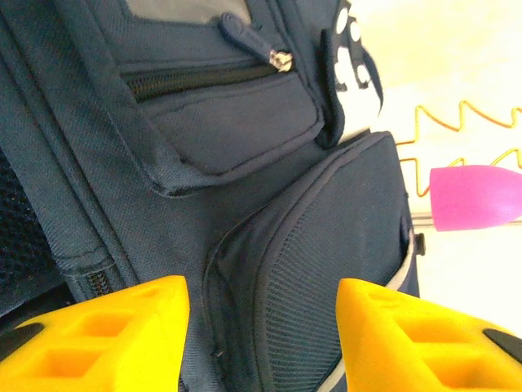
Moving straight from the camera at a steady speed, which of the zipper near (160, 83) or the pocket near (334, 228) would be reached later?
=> the pocket
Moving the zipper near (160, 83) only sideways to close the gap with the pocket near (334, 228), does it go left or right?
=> right
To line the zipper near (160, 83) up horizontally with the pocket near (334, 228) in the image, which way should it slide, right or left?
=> right
